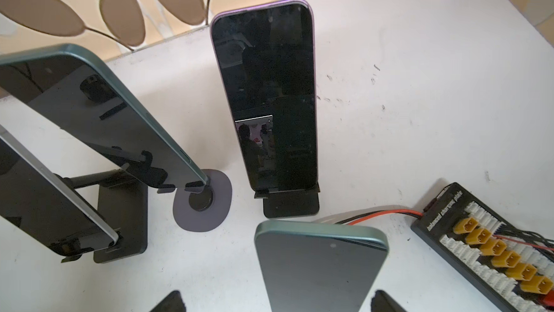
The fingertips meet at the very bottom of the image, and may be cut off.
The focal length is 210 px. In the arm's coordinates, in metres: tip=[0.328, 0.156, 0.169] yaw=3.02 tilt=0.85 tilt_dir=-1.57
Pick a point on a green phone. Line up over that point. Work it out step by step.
Green phone: at (317, 273)
Where the gripper would land: (287, 290)
Offset right in the image ~ 0.021 m
Offset up in the image ~ 0.011 m
Image right, in the arm's axes = (cos(yaw), sin(yaw)) = (cos(3.02), sin(3.02)) = (-0.993, 0.121)
Image up, in the arm's axes = (-sin(yaw), cos(yaw)) = (-0.121, -0.993)
Move = offset right * image right + offset up * image up = 0.021 * (-0.993, 0.121) + 0.011 * (-0.121, -0.993) = (-0.022, -0.008) m
Target = tip + move = (0.328, 0.156) + (-0.022, -0.008) = (0.306, 0.148) m
Distance to move = sqrt((-0.022)**2 + (-0.008)**2) = 0.023 m
Lined up already (within 0.02 m)? 0.023 >= 0.02, so no
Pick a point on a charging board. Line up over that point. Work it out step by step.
Charging board: at (505, 259)
Where the gripper would land: (287, 290)
Offset right in the image ~ 0.201 m
Offset up in the image ~ 0.019 m
Image right, in the arm's axes = (cos(yaw), sin(yaw)) = (cos(3.02), sin(3.02)) = (-0.993, 0.121)
Image up, in the arm's axes = (-sin(yaw), cos(yaw)) = (-0.121, -0.993)
Move = offset right * image right + offset up * image up = 0.201 * (-0.993, 0.121) + 0.019 * (-0.121, -0.993) = (-0.202, 0.005) m
Target = tip + move = (0.328, 0.156) + (-0.202, 0.005) = (0.126, 0.161) m
Distance to move = sqrt((-0.202)**2 + 0.005**2) = 0.202 m
Lined up already (within 0.02 m)? 0.202 >= 0.02, so no
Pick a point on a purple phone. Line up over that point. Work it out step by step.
Purple phone: at (266, 97)
Where the gripper would land: (287, 290)
Offset right in the image ~ -0.010 m
Offset up in the image ~ 0.131 m
Image right, in the arm's axes = (cos(yaw), sin(yaw)) = (cos(3.02), sin(3.02)) = (-0.993, 0.121)
Image up, in the arm's axes = (-sin(yaw), cos(yaw)) = (-0.121, -0.993)
Move = offset right * image right + offset up * image up = -0.010 * (-0.993, 0.121) + 0.131 * (-0.121, -0.993) = (-0.006, -0.131) m
Target = tip + move = (0.328, 0.156) + (-0.006, -0.131) = (0.322, 0.025) m
Distance to move = sqrt((-0.006)**2 + (-0.131)**2) = 0.131 m
Lined up already (within 0.02 m)? 0.131 >= 0.02, so no
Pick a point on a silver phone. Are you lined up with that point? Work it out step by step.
Silver phone: at (29, 194)
Where the gripper would land: (287, 290)
Offset right in the image ~ -0.227 m
Offset up in the image ~ 0.072 m
Image right, in the arm's axes = (cos(yaw), sin(yaw)) = (cos(3.02), sin(3.02)) = (-0.993, 0.121)
Image up, in the arm's axes = (-sin(yaw), cos(yaw)) = (-0.121, -0.993)
Move = offset right * image right + offset up * image up = -0.227 * (-0.993, 0.121) + 0.072 * (-0.121, -0.993) = (0.217, -0.099) m
Target = tip + move = (0.328, 0.156) + (0.217, -0.099) = (0.545, 0.057) m
Distance to move = sqrt(0.217**2 + (-0.099)**2) = 0.239 m
Lined up (within 0.02 m)? 0.239 >= 0.02, so no
